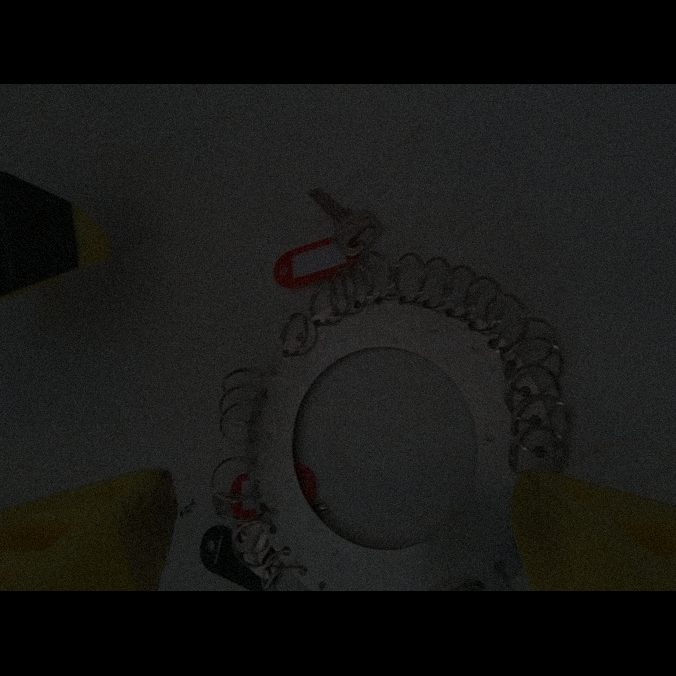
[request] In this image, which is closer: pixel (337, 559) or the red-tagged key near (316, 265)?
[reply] Pixel (337, 559).
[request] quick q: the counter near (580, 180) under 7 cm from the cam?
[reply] No.
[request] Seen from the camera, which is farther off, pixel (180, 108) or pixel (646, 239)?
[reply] Pixel (180, 108).
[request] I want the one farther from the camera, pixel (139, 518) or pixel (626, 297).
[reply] Pixel (626, 297).
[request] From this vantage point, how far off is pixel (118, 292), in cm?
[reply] 30.2 cm.
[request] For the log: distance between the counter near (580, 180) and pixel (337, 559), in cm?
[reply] 19.3 cm.
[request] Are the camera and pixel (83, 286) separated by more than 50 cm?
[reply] No.
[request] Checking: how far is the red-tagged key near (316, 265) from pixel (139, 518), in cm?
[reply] 16.6 cm.
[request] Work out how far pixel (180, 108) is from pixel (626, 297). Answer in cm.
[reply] 30.9 cm.
